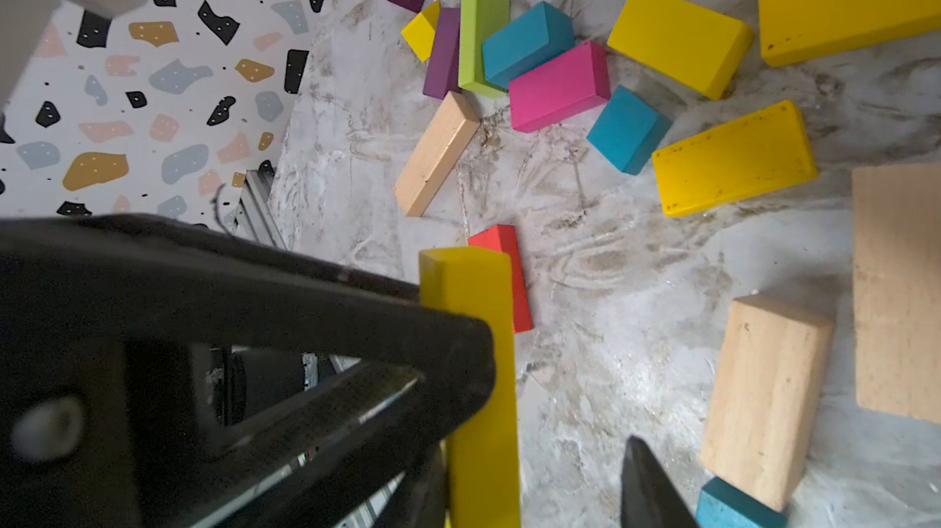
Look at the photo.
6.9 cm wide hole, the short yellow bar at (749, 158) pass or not Yes.
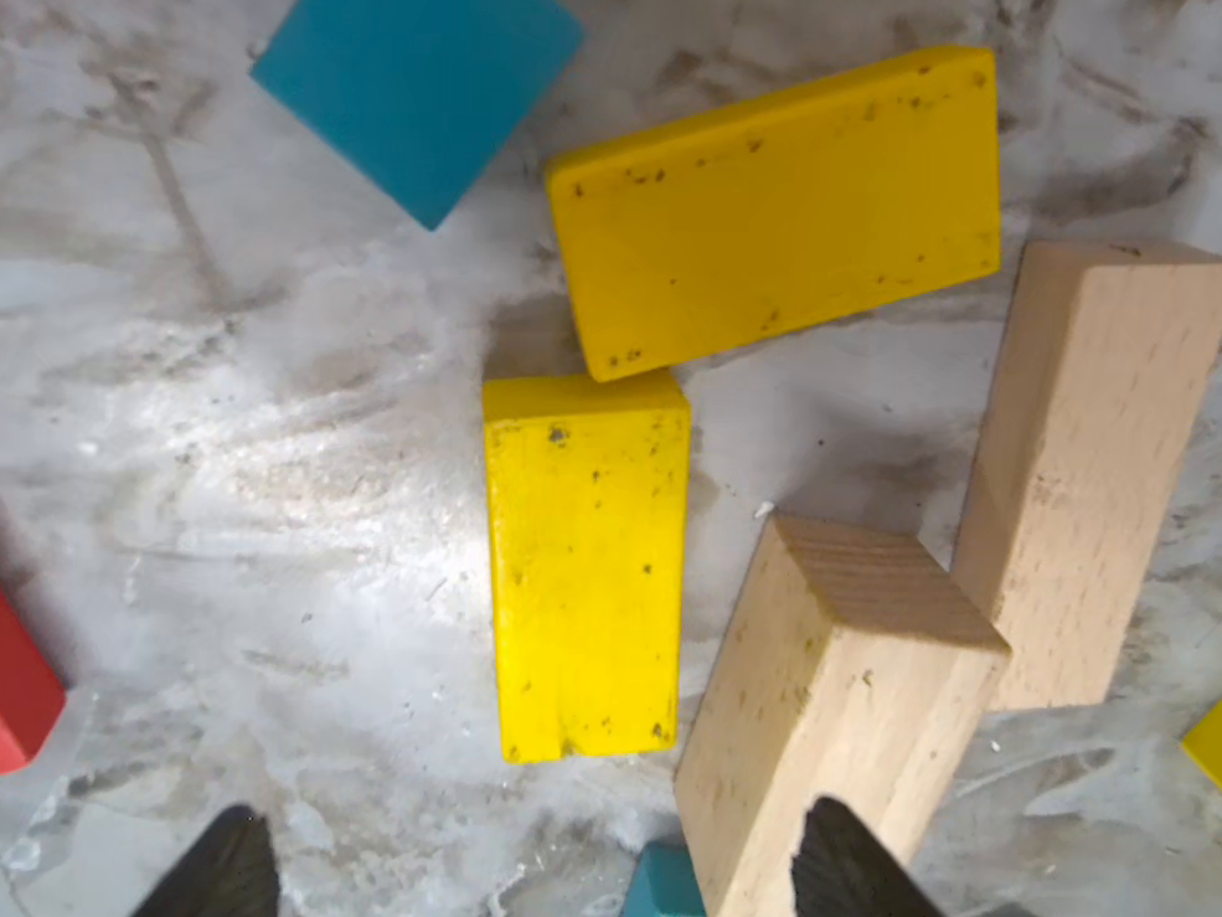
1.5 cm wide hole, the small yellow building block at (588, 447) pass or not No.
